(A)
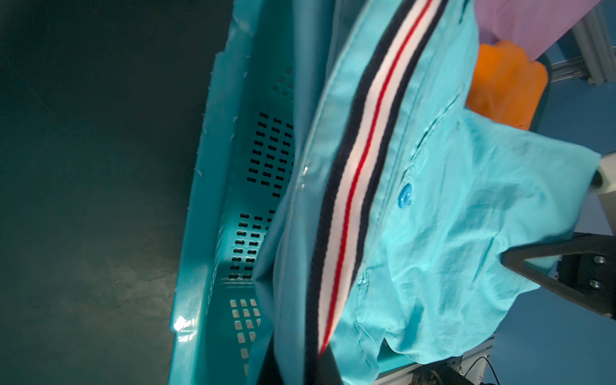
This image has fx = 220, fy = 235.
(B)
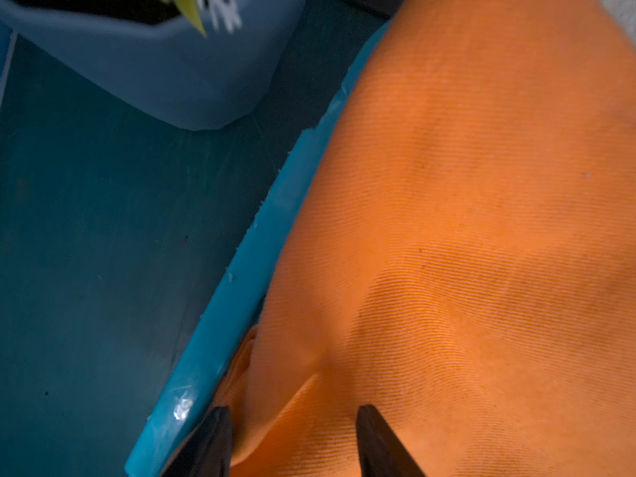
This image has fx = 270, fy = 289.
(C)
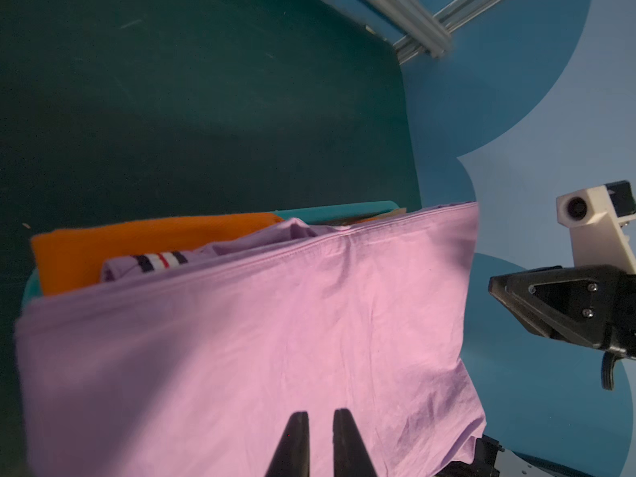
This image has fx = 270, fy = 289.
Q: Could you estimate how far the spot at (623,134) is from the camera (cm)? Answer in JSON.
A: {"value_cm": 46.0}
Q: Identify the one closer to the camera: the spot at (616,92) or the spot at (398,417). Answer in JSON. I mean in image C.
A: {"value": "spot at (398,417)"}
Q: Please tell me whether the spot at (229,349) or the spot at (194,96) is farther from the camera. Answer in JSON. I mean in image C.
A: {"value": "spot at (194,96)"}
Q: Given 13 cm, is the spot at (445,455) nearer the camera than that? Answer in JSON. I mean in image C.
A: {"value": false}
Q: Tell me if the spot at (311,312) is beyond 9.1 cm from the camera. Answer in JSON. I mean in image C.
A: {"value": true}
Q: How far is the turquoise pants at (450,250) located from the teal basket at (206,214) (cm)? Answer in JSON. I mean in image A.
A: {"value_cm": 20.4}
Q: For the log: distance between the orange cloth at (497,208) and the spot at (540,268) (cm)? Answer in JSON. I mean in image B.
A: {"value_cm": 3.0}
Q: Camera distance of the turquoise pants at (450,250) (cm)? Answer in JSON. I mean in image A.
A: {"value_cm": 19.5}
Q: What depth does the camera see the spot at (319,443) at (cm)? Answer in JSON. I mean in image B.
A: {"value_cm": 9.5}
